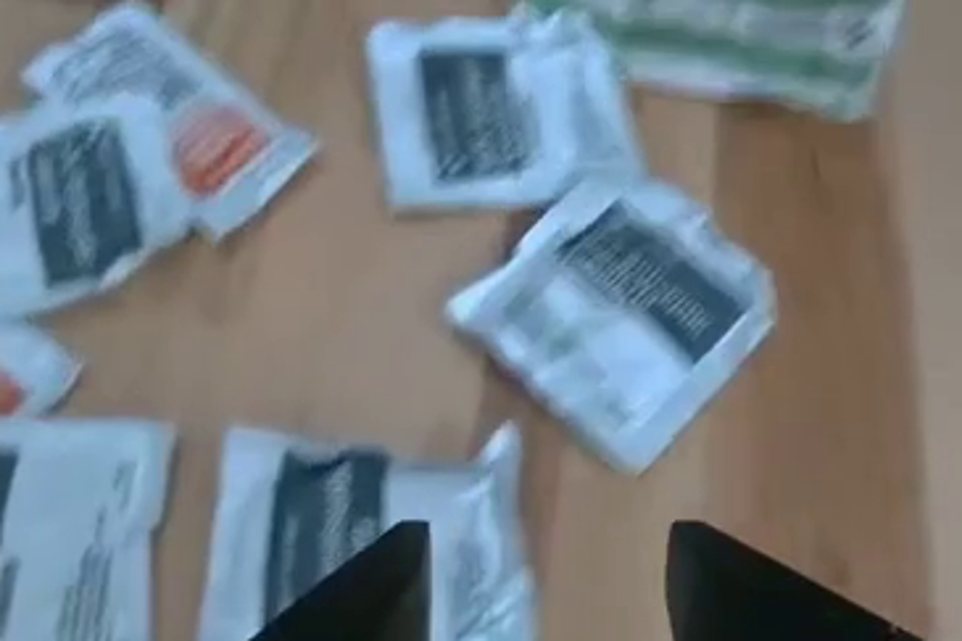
Operator: Reading this image like a line of English text, which would you reach first, the white antiseptic towelette packet at (238, 151) or the green-white strip packet at (723, 35)?
Robot: the white antiseptic towelette packet
Operator: Of the white antiseptic towelette packet at (238, 151) and the green-white strip packet at (723, 35), how many sit further right in the photo than the green-white strip packet at (723, 35): one or none?
Robot: none
Operator: Which side of the photo, bottom or top, should a crop start from so that the white antiseptic towelette packet at (238, 151) disappears before the green-white strip packet at (723, 35)?
Robot: bottom
